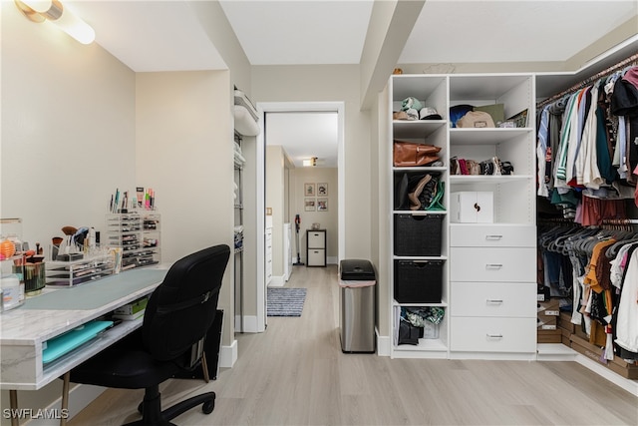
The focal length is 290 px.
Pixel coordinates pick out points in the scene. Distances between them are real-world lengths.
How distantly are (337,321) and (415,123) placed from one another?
2093 millimetres

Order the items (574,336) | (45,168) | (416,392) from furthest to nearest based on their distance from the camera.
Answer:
1. (574,336)
2. (416,392)
3. (45,168)

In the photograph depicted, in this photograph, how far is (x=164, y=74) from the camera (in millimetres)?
2109

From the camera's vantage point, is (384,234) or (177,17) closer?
(177,17)

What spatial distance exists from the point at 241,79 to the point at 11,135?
1.54m

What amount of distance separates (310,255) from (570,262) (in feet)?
15.8

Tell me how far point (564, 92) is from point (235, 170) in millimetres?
2752

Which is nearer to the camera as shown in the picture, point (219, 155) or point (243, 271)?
point (219, 155)

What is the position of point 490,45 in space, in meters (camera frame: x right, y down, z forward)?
(1.39, -1.36, 2.34)

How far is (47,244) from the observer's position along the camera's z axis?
1479mm

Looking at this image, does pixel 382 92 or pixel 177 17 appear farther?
pixel 382 92

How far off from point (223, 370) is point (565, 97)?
3182mm

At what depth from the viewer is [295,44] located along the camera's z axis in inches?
93.2

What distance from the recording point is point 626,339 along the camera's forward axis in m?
1.70

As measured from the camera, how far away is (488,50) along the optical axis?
2.41 m

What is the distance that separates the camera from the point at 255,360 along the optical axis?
7.37 ft

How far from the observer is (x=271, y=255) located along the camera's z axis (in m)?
4.86

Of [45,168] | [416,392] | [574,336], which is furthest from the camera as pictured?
[574,336]

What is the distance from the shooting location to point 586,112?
1.92m

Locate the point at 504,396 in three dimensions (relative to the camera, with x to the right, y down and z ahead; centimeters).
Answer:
(117, 115, 182)

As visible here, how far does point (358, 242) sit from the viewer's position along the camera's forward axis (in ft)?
9.01

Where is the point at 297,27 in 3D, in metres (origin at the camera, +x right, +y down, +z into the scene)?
(-0.16, -1.38, 2.15)

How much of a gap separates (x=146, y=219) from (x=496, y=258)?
2.59m
